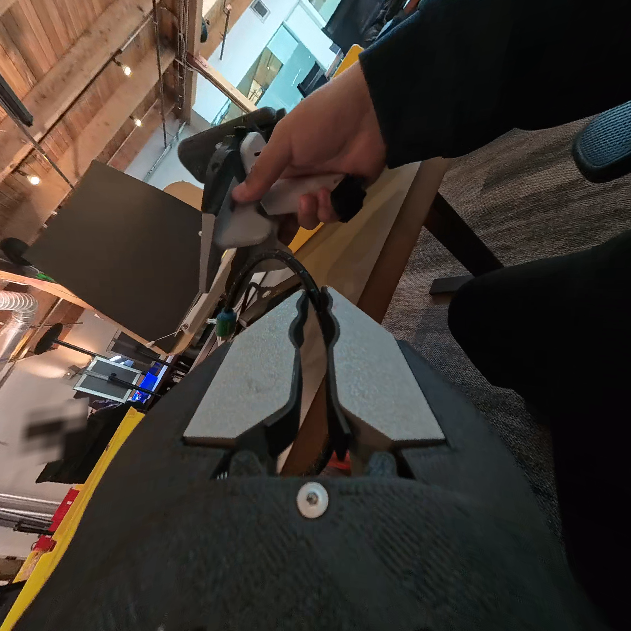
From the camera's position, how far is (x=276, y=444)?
7.3 cm

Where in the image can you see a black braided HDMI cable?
[274, 254]

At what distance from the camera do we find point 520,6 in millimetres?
138

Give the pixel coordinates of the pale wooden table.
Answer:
(344, 259)

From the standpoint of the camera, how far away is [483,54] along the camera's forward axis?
15.0 cm

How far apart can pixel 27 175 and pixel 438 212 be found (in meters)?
5.303

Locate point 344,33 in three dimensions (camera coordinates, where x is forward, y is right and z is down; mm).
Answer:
(1764, 196, -1882)

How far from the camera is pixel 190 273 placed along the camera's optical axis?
0.546 m

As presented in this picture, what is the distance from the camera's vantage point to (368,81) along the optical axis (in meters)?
0.172

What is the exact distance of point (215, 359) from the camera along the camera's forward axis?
88 mm

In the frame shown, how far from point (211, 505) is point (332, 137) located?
0.219 m

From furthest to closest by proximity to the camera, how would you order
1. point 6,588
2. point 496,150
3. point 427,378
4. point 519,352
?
point 6,588 > point 496,150 > point 519,352 > point 427,378

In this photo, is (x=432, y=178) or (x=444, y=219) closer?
(x=432, y=178)

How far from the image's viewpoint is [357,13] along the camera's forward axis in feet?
5.778

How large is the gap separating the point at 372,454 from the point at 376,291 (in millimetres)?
182

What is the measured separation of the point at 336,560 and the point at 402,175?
31.7cm

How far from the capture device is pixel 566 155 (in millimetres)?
1027

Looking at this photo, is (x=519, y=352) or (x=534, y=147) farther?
(x=534, y=147)

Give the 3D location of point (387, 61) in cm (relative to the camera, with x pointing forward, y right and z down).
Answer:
(16.6, 4.5, -15.9)
